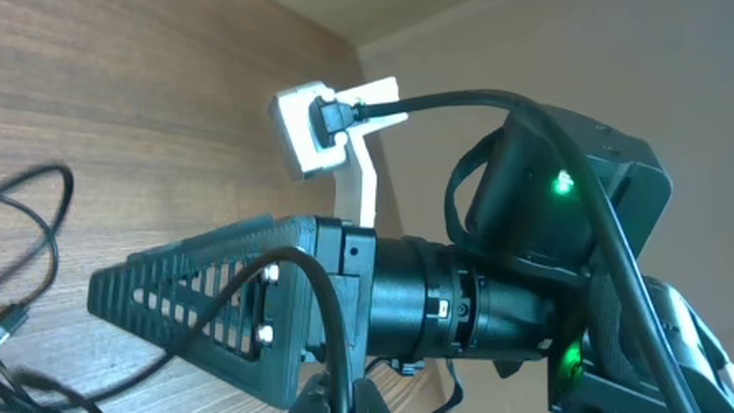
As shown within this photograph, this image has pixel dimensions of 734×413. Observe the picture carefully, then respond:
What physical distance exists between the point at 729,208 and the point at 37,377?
2.863ft

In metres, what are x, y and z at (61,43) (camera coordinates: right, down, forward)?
(-0.261, -0.140, 0.448)

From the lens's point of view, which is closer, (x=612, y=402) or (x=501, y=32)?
(x=612, y=402)

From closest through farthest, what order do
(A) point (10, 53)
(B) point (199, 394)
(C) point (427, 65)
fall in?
(A) point (10, 53) → (B) point (199, 394) → (C) point (427, 65)

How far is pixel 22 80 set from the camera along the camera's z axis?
40.7 cm

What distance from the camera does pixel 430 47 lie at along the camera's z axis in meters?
0.980

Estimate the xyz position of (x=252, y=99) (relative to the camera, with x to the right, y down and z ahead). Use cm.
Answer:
(-14.7, -13.6, 68.1)

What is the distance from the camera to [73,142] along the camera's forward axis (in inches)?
17.06

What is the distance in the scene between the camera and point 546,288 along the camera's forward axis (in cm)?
25.5

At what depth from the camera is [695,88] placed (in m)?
0.803

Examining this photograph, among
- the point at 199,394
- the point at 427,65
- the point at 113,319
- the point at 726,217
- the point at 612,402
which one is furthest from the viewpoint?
the point at 427,65

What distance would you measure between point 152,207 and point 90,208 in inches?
2.61

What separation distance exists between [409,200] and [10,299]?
72.9 cm

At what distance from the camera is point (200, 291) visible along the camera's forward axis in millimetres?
191

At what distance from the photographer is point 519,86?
0.914 m

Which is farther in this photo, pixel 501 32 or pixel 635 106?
pixel 501 32

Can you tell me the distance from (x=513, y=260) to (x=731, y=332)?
0.743m

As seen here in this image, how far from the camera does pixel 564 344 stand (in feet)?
0.810

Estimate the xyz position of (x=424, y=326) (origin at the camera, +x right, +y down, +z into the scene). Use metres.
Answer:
(0.025, 0.053, 0.236)

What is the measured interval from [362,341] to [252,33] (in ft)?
1.986

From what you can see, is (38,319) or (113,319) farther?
(38,319)

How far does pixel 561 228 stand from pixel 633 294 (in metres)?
0.045

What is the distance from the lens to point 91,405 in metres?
0.388
